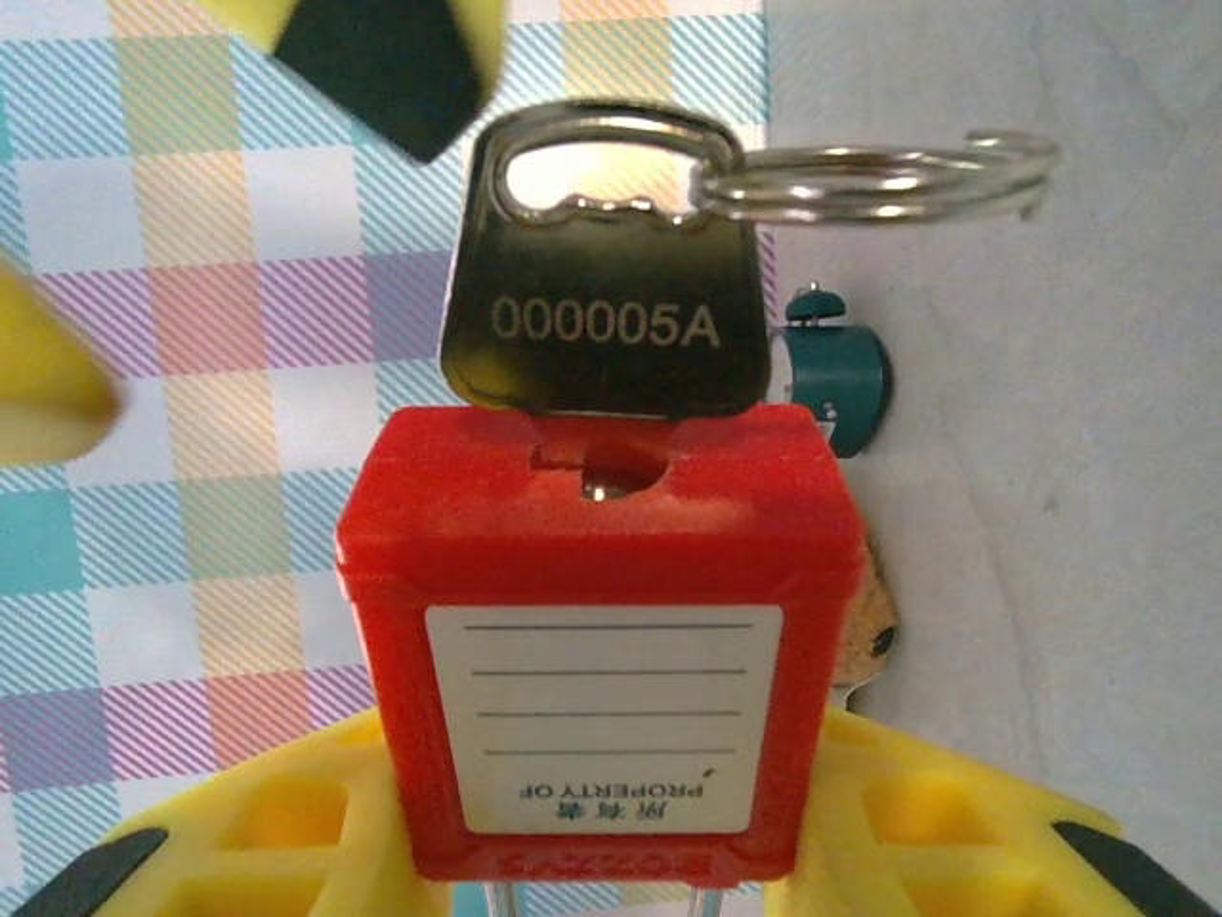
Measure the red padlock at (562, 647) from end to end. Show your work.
Actual size ≈ 3.6 cm
Edges: (366, 648), (835, 646)
Apparent size = √((835 − 366)² + (648 − 646)²) = 469 px
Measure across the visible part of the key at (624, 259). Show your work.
Actual size ≈ 2.5 cm
Edges: (457, 253), (758, 265)
Apparent size = √((758 − 457)² + (265 − 253)²) = 301 px
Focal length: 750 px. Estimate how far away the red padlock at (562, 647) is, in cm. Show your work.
Depth = focal length × actual size / apparent size = 750 × 3.6 / 469 = 5.8 cm
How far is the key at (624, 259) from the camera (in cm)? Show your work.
Depth = focal length × actual size / apparent size = 750 × 2.5 / 301 = 6.2 cm
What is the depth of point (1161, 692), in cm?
24.8
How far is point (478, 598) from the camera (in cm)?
5.4
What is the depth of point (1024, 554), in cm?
31.7
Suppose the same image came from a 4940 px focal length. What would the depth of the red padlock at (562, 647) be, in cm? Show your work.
Depth = focal length × actual size / apparent size = 4940 × 3.6 / 469 = 37.9 cm
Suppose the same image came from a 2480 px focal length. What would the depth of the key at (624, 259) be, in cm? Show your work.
Depth = focal length × actual size / apparent size = 2480 × 2.5 / 301 = 20.6 cm
